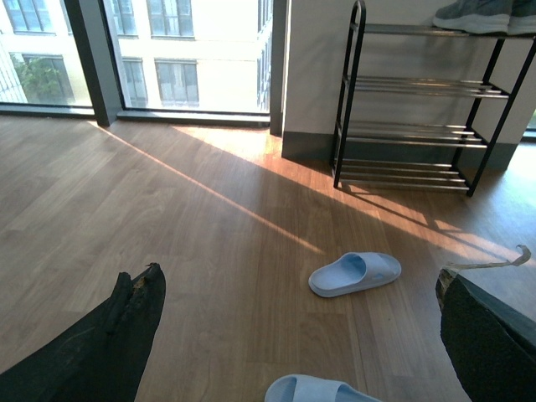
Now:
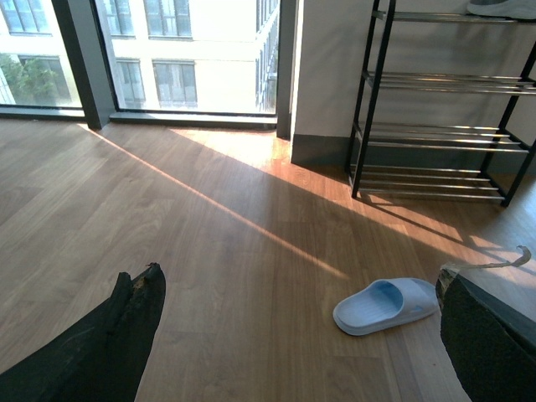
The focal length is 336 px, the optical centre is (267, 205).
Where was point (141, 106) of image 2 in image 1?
[146, 105]
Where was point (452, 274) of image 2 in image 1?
on the gripper
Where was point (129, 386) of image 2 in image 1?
on the gripper
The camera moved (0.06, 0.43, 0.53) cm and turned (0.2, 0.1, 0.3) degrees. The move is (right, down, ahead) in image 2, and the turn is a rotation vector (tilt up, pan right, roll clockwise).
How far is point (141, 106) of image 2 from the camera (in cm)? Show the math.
Same point in image 1: (146, 105)
Lens distortion: small
Without the rotation = (146, 105) rotated by (-0.2, -0.1, -0.3) degrees = (145, 107)
Disparity in x = 145 - 141 = 4 px, too small to triangulate
Depth ≈ 163.0 cm
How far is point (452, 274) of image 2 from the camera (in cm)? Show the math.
Same point in image 1: it moves with the camera, so can't triangulate
Depth ≈ 9.4 cm
